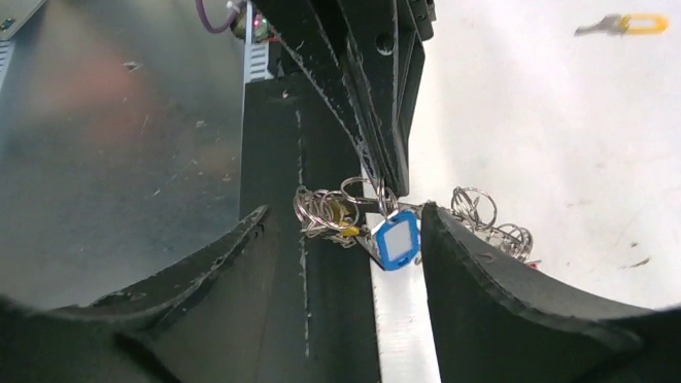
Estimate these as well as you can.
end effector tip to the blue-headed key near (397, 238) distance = 0.07 m
